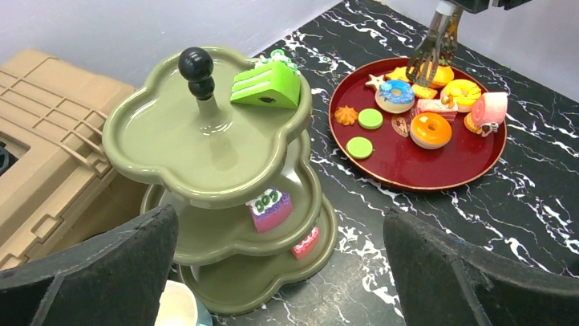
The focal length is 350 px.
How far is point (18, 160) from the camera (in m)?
0.384
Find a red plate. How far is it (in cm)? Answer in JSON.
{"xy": [410, 167], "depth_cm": 57.8}
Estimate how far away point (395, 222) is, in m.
0.134
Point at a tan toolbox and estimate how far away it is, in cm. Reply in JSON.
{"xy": [42, 195], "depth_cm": 36.6}
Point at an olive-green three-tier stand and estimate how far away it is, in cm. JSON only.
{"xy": [214, 150], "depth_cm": 32.4}
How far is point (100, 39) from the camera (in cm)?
56.5
